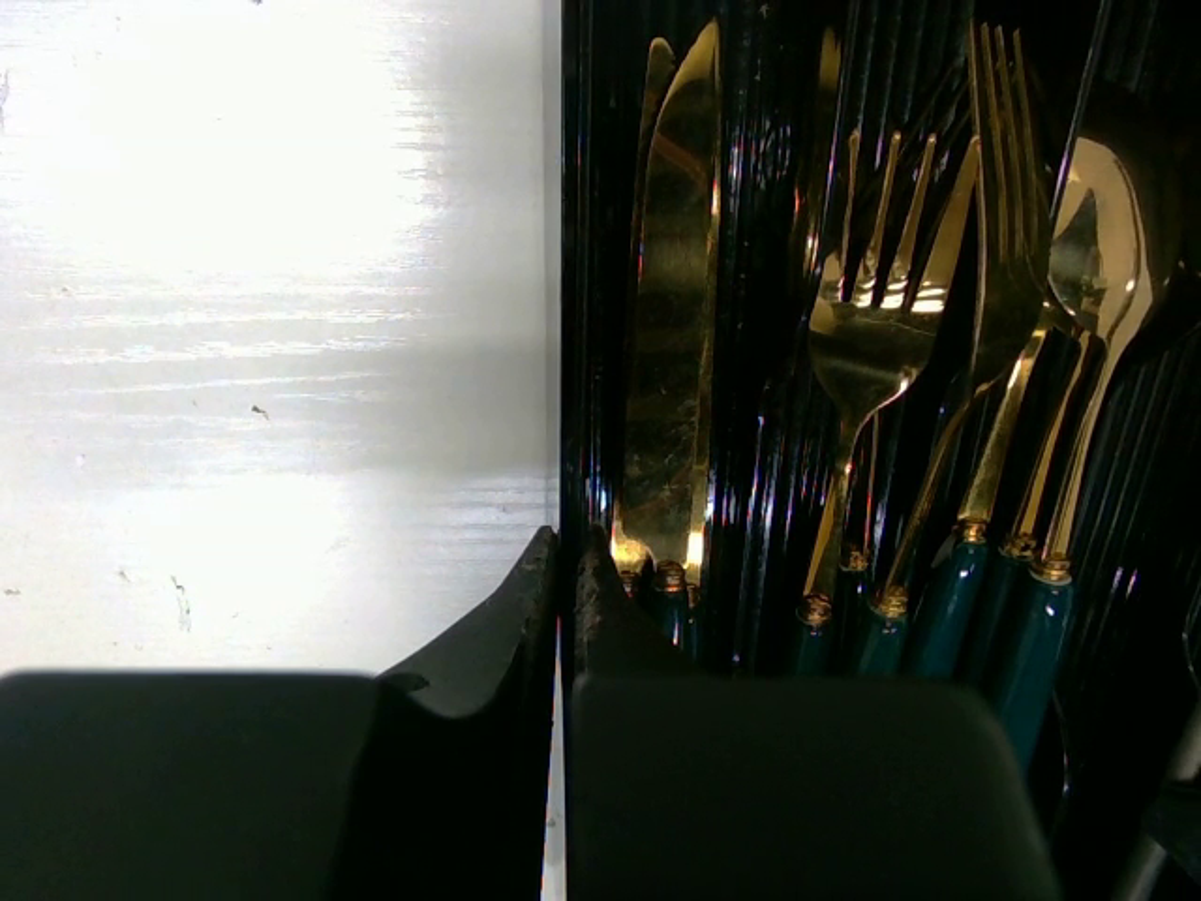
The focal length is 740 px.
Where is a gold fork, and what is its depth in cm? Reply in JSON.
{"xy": [873, 329], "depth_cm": 14.4}
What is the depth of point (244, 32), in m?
0.133
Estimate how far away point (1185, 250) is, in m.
0.142
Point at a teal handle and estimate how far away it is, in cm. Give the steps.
Location: (944, 614)
Endpoints: (921, 600), (968, 614)
Apparent size = sqrt((968 - 921)^2 + (614 - 600)^2) = 49 px
Real size ≈ 1.1 cm
Depth = focal length * real size / apparent size = 740 * 1.1 / 49 = 16.6 cm
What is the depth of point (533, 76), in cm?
14.2
